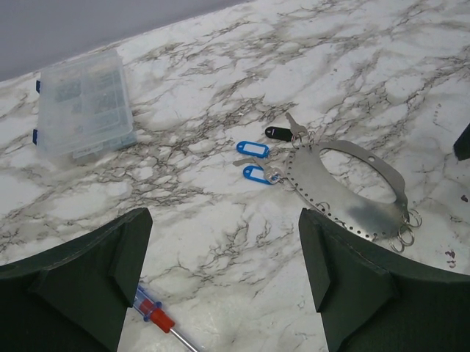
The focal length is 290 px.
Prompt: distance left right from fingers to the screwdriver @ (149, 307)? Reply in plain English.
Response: The sideways correction needed to align the end effector with the screwdriver @ (149, 307) is 87 mm to the left.

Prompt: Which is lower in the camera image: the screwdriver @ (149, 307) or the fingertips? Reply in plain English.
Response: In the camera image, the screwdriver @ (149, 307) appears lower than the fingertips.

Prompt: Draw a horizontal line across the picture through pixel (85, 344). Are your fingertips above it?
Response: Yes.

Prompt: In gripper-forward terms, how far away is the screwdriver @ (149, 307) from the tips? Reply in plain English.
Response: Projected onto the approach axis, the distance from the fingertips to the screwdriver @ (149, 307) comes to 10 mm.

